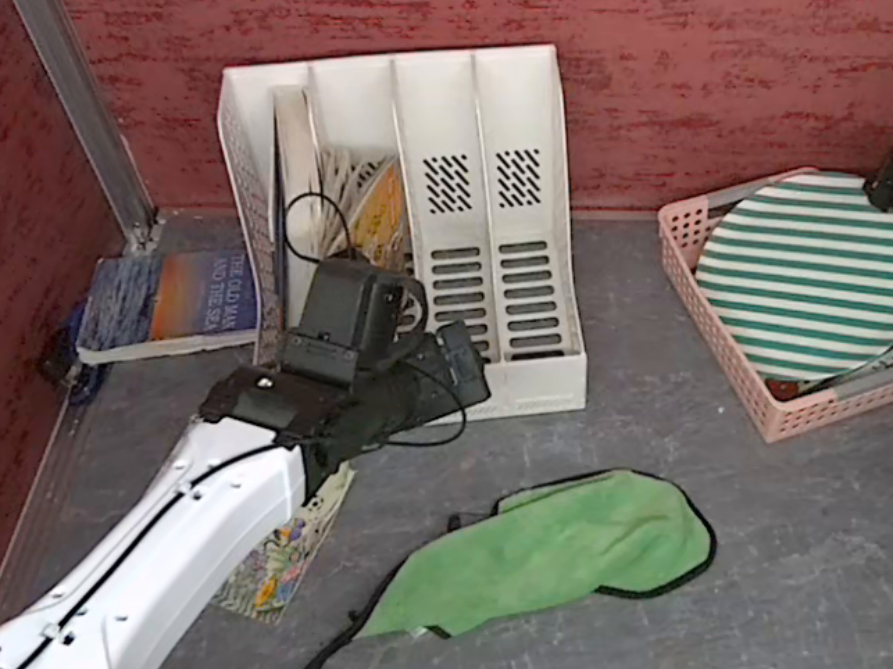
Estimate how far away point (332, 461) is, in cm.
60.5
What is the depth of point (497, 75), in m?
1.027
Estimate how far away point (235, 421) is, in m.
0.577
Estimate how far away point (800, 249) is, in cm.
112.7
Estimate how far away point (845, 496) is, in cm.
99.7
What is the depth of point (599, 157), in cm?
121.2
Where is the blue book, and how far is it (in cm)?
(122, 290), 113.4 cm
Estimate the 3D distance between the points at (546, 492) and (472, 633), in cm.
15.3
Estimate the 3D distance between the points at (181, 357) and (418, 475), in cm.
30.5
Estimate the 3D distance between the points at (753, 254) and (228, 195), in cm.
56.1
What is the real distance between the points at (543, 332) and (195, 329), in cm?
37.9
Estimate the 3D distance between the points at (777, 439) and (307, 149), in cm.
54.4
